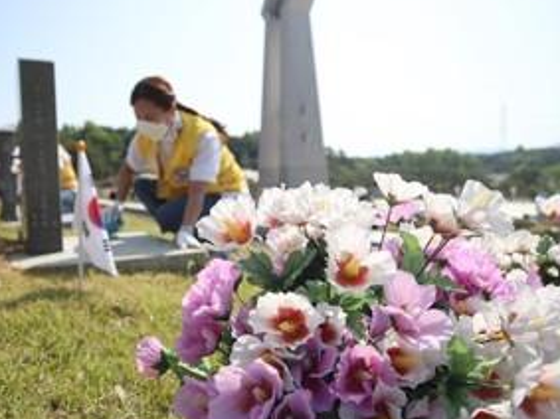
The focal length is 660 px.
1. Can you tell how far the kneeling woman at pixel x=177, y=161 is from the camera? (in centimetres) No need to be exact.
Looks like 315 centimetres.
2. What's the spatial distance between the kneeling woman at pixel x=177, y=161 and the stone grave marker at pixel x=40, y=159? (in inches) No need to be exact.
About 32 inches.
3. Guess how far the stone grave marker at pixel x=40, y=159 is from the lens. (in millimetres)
About 3453 millimetres from the camera.
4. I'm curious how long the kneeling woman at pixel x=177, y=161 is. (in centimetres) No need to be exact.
Probably 83 centimetres.
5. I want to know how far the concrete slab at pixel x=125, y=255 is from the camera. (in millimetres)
Looks like 3054 millimetres.
